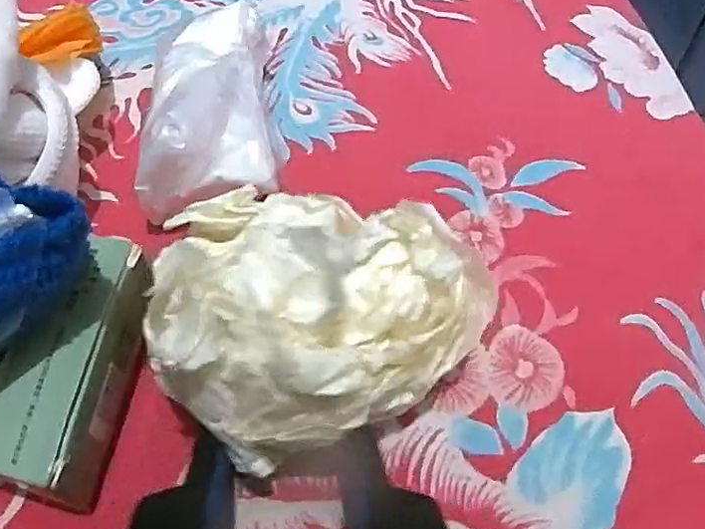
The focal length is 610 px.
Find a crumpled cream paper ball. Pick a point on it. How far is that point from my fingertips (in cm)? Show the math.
Where the fingertips would meet: pixel (292, 456), depth ≈ 12.9 cm
Crumpled cream paper ball: pixel (322, 316), depth ≈ 10.2 cm
Forward = object depth - fingertip depth = 10.2 - 12.9 = -2.7 cm
Right of the fingertips ≈ 0.5 cm
Down from the fingertips ≈ -3.2 cm
Straight-line distance = sqrt(forward^2 + right^2 + down^2) = sqrt((-2.7)^2 + 0.5^2 + (-3.2)^2) = 4.2 cm
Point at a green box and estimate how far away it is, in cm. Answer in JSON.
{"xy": [63, 405], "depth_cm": 10.9}
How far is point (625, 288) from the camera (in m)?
0.151
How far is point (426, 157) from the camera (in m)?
0.177
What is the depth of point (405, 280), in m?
0.109
